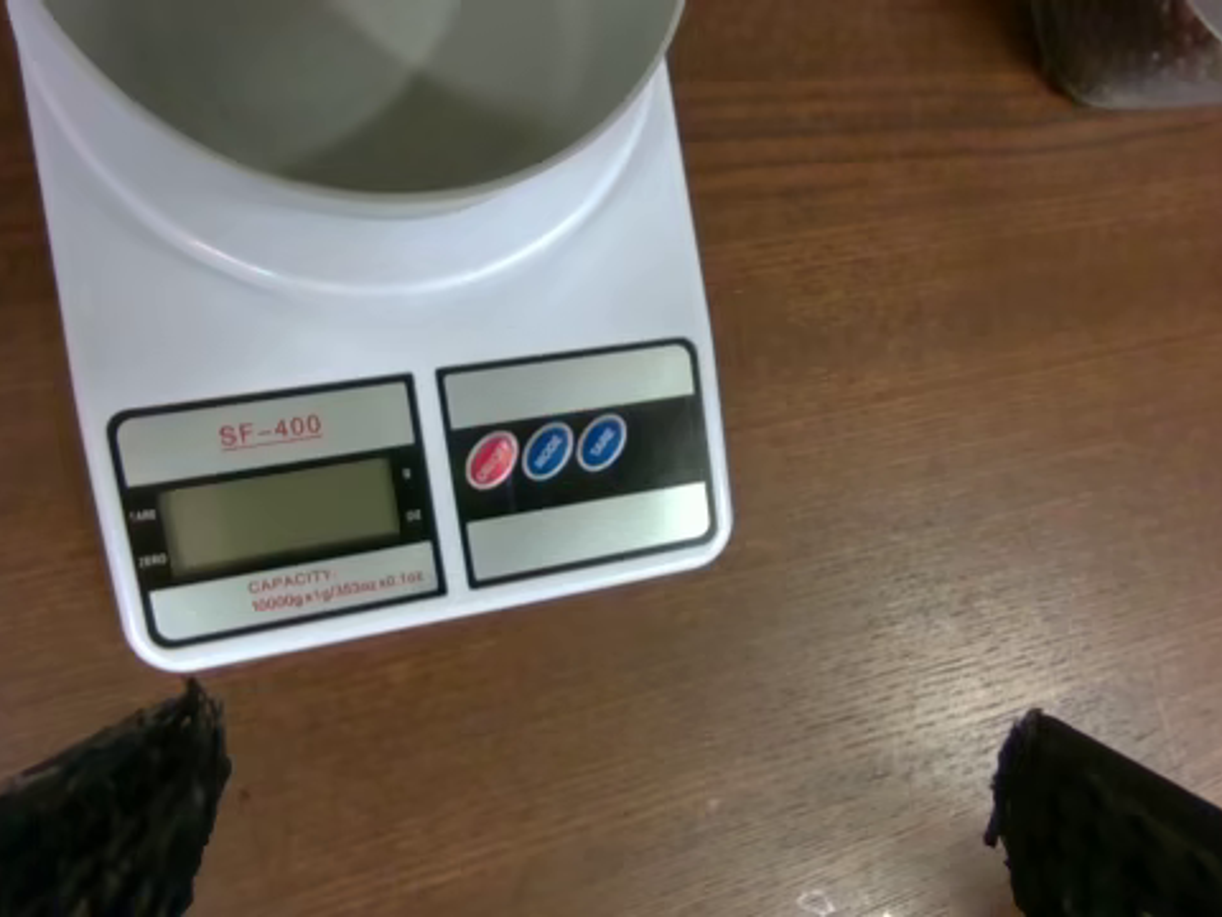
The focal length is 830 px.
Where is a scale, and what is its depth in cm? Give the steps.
Position in the image: (400, 393)
Endpoints: (68, 341), (693, 236)
Span in the image = sqrt((693 - 68)**2 + (341 - 236)**2) = 634 px
Physical span ~ 15.1 cm
Depth = focal length * physical span / span in the image = 830 * 15.1 / 634 = 19.8 cm
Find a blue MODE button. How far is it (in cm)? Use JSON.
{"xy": [604, 436], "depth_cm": 21.7}
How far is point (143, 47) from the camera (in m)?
0.165
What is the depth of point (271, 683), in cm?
21.1
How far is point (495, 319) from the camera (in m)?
0.207
